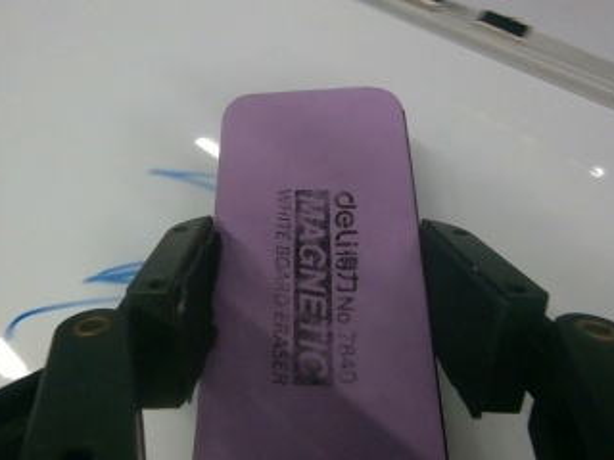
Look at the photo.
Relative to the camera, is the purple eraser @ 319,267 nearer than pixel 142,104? Yes
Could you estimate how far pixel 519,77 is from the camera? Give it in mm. 155 millimeters
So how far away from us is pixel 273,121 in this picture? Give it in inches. 3.9 inches
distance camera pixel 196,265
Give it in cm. 7.6 centimeters
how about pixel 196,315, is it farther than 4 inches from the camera No
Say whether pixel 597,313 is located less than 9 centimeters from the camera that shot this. No
